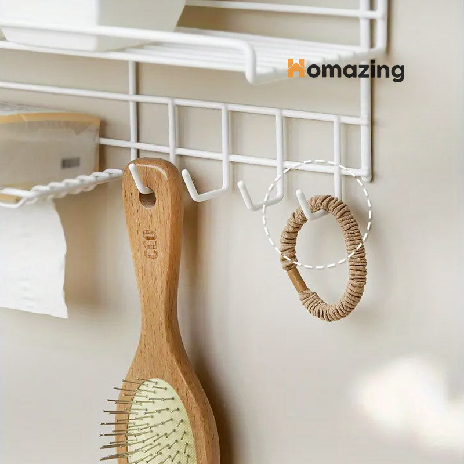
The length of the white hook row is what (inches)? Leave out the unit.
4.2
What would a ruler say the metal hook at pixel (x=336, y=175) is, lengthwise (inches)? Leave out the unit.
2.1
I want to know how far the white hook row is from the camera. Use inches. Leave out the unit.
23.7
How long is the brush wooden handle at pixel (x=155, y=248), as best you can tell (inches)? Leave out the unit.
4.1
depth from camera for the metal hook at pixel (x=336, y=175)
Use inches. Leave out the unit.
24.9
